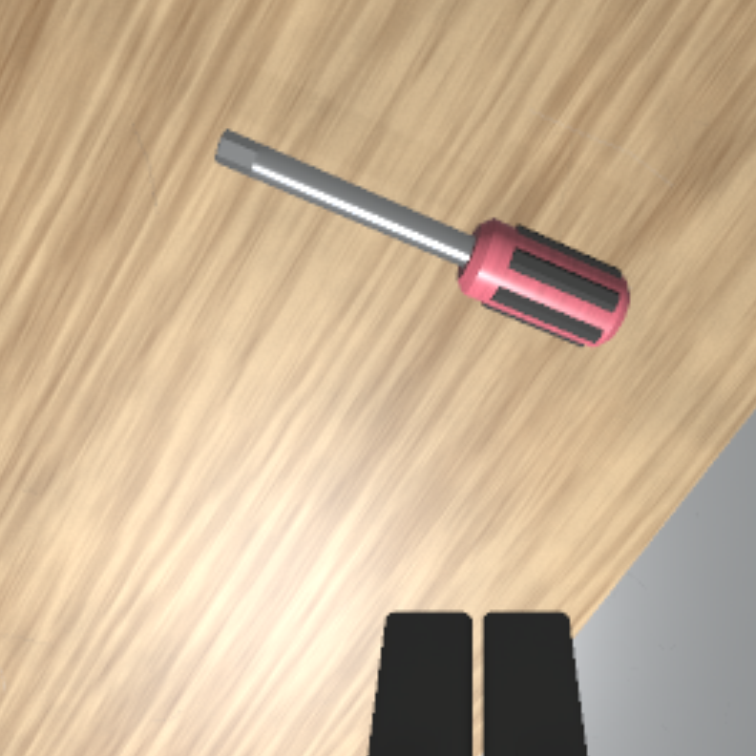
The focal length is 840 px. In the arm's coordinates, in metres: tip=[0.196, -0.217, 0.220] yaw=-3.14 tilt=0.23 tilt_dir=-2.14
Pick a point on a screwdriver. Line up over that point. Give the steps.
Screwdriver: pixel (485, 259)
Going straight down, the gripper lands at: (404, 303)
Offset right in the image ~ 0.022 m
Offset up in the image ~ 0.016 m
Image right, in the arm's axes = (cos(yaw), sin(yaw)) = (cos(-3.14), sin(-3.14)) = (-1.000, -0.002)
Image up, in the arm's axes = (-sin(yaw), cos(yaw)) = (0.002, -1.000)
Move = offset right * image right + offset up * image up = 0.022 * (-1.000, -0.002) + 0.016 * (0.002, -1.000) = (-0.022, -0.016) m
Target = tip + move = (0.196, -0.217) + (-0.022, -0.016) = (0.174, -0.233) m
Distance to move = sqrt((-0.022)**2 + (-0.016)**2) = 0.027 m
Lined up before moving (within 0.02 m)? 0.027 >= 0.02, so no
